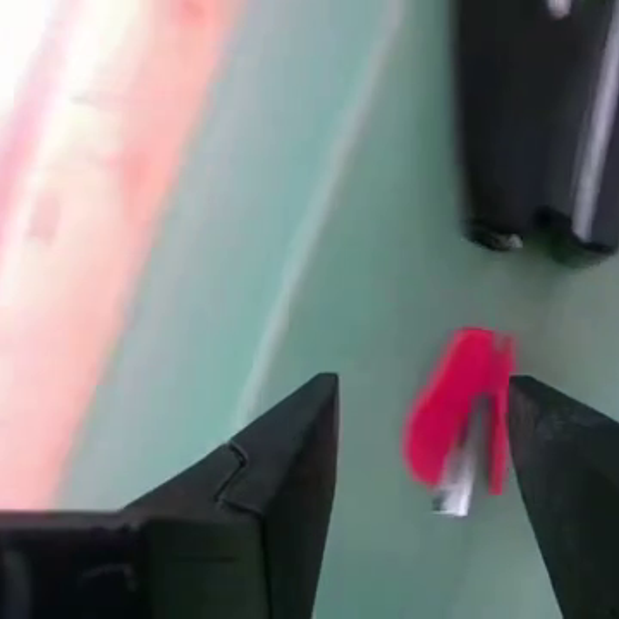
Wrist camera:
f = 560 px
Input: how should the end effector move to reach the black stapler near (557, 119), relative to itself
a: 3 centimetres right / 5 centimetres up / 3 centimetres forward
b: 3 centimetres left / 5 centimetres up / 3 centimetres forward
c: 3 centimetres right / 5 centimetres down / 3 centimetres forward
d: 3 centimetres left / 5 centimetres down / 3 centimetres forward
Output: a
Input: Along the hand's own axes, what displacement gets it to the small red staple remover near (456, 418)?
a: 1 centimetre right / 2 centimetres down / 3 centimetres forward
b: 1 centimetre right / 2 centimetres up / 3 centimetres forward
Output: a
